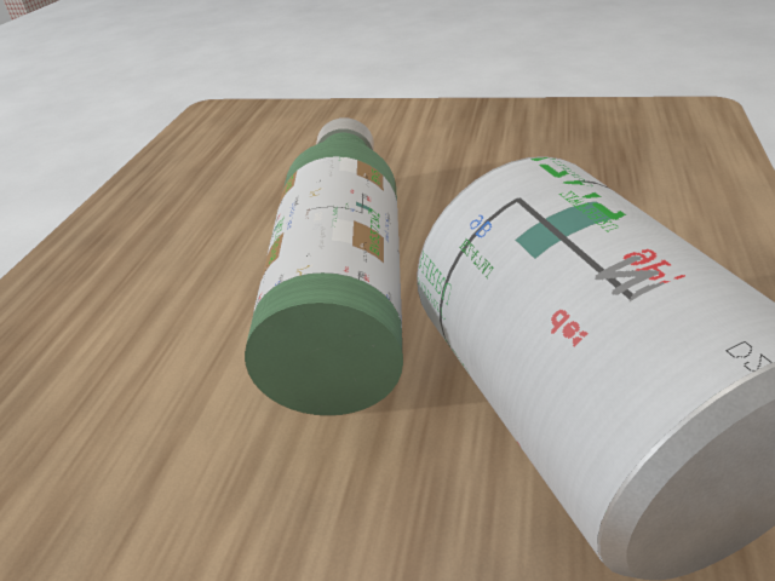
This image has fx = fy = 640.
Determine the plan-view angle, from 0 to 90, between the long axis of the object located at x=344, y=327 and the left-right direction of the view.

90°

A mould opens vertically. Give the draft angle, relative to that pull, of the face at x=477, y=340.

13°

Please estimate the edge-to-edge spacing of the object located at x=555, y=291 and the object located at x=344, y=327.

0.7 cm

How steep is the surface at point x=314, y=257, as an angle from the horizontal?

2°

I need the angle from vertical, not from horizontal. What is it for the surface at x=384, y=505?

90°

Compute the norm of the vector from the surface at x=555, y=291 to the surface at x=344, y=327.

6.8 cm

